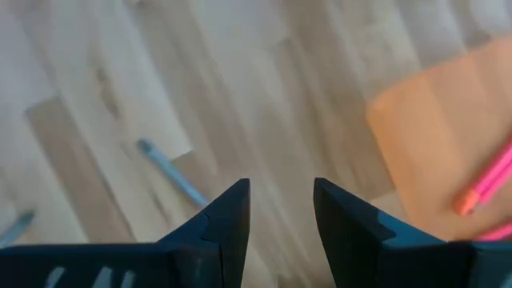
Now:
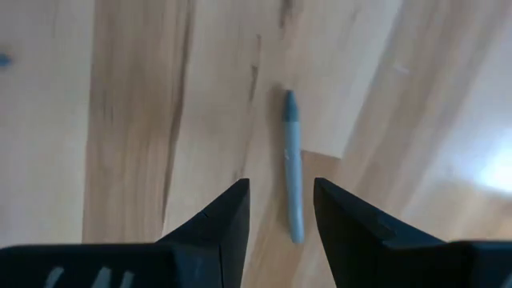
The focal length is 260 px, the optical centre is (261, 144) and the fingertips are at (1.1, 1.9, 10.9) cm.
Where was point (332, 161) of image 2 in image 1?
[188, 155]
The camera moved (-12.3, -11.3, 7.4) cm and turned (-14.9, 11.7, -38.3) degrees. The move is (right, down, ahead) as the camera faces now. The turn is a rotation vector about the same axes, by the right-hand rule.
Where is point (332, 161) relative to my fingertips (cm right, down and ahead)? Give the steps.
Match in image 1: (188, 155)
Lens distortion: small
With the camera's turn undone = (188, 155) rotated by (14.9, -11.7, 38.3) degrees = (159, 16)
Parallax in x = 159 − 332 = -173 px
Pixels from centre = 159 − 261 = -102 px
Depth = (focal length × move right − pixels from centre × move ahead) / parallax = (260 × (-12.3) − (-102) × 7.4) / (-173) = (-3198 − (-754.8)) / (-173) = -2443.2 / (-173) = 14.1 cm
Right of the camera = (x − centre x) × depth / focal length = (332 − 261) × 14.1 / 260 = 3.9 cm
Down from the camera = (y − centre y) × depth / focal length = (161 − 144) × 14.1 / 260 = 0.9 cm
From the fingertips = (right, down, depth) − fingertips = (3.9, 0.9, 14.1) − (1.1, 1.9, 10.9) = (2.8, -1.0, 3.2) cm
Would the fingertips close on that exact spot? no
